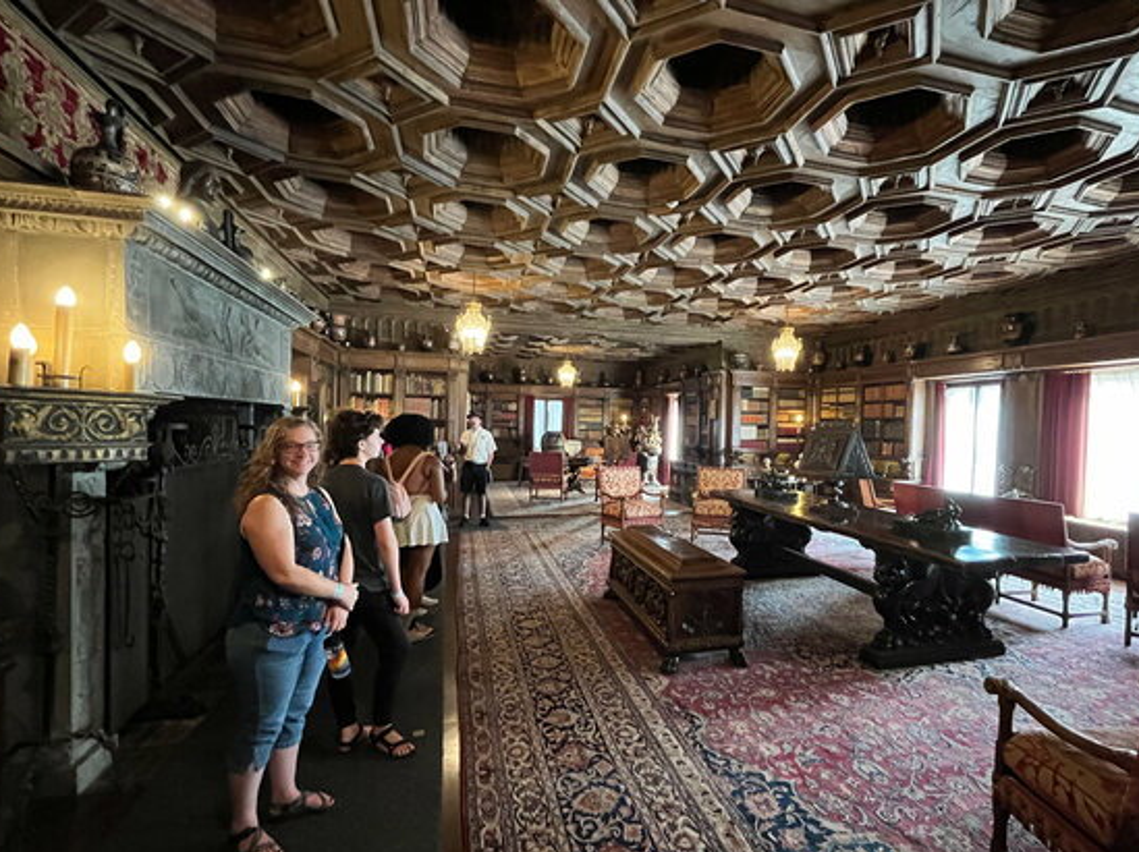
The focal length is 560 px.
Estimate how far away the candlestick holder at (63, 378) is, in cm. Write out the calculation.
Edge pixels: (35, 373), (84, 380)
Real size ≈ 16.7 cm
Apparent size = √((84 - 35)² + (380 - 373)²) = 49 px
Depth = focal length · real size / apparent size = 560 · 16.7 / 49 = 190.9 cm
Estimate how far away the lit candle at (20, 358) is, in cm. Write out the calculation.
Edge pixels: (23, 322), (20, 386)
Real size ≈ 19.7 cm
Apparent size = √((23 - 20)² + (386 - 322)²) = 64 px
Depth = focal length · real size / apparent size = 560 · 19.7 / 64 = 172.4 cm
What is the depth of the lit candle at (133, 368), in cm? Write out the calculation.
Edge pixels: (132, 339), (132, 392)
Real size ≈ 19.5 cm
Apparent size = 392 - 339 = 53 px
Depth = focal length · real size / apparent size = 560 · 19.5 / 53 = 206.0 cm
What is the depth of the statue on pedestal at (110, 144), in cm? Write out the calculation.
Edge pixels: (110, 98), (110, 192)
Real size ≈ 35.1 cm
Apparent size = 192 - 98 = 94 px
Depth = focal length · real size / apparent size = 560 · 35.1 / 94 = 209.1 cm
